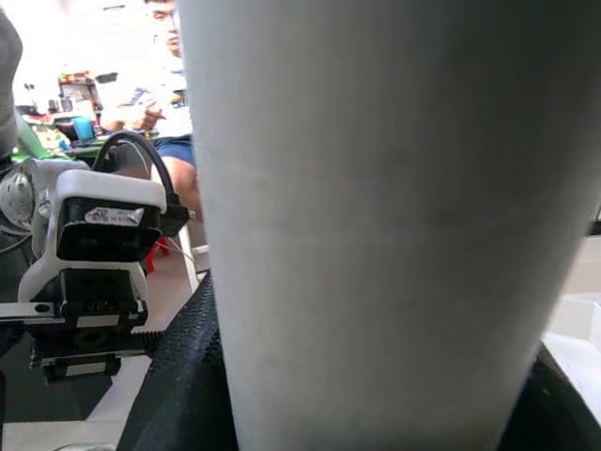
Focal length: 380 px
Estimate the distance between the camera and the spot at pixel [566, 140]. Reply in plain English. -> In camera coordinates, the spot at pixel [566, 140] has a depth of 1.6in.
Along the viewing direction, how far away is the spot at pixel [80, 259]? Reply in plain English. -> The spot at pixel [80, 259] lies at roughly 6.9in from the camera.
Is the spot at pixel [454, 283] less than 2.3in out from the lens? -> yes
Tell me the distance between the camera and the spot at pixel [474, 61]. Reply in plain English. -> The depth at the spot at pixel [474, 61] is 1.4in.
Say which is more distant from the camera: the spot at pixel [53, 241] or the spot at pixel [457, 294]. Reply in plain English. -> Of the spot at pixel [53, 241] and the spot at pixel [457, 294], the camera is farther from the spot at pixel [53, 241].
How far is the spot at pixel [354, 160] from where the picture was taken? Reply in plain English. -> The distance between the lens and the spot at pixel [354, 160] is 1.6in.
